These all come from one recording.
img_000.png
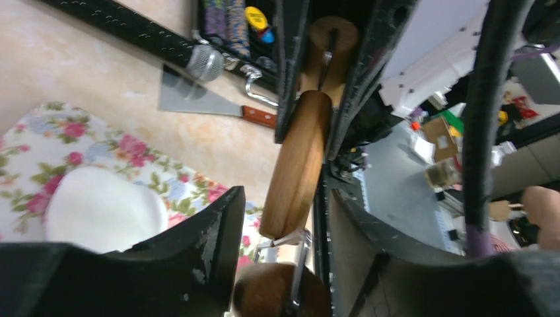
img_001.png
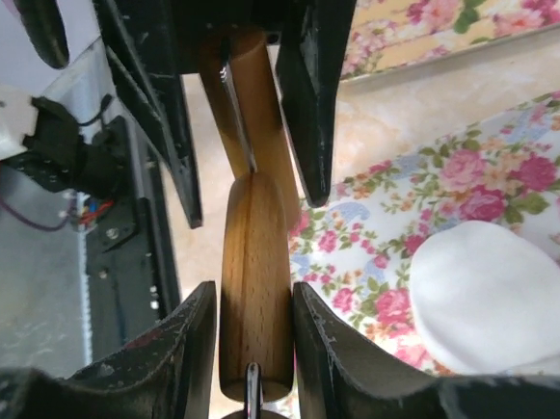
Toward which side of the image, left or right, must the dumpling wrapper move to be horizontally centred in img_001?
Left
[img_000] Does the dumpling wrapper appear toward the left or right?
Left
